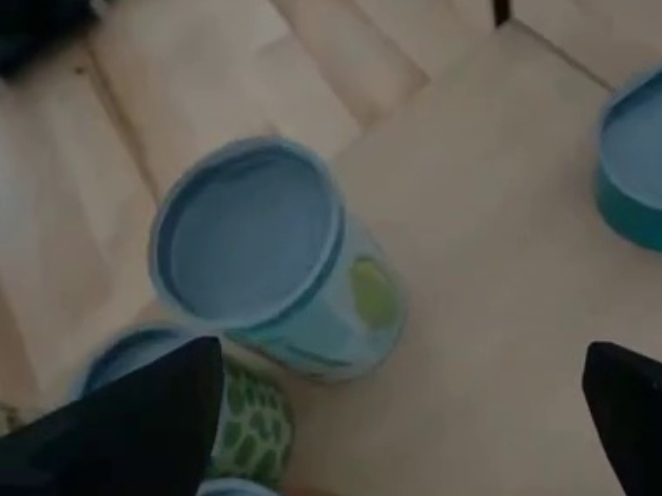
The spot at pixel (364,275) sits 7.4 inches from the camera.
The spot at pixel (291,458) sits 9.2 inches from the camera.
The cans at pixel (267,251) sits 7.4 inches from the camera.
The spot at pixel (255,32) sits 16.4 inches from the camera.
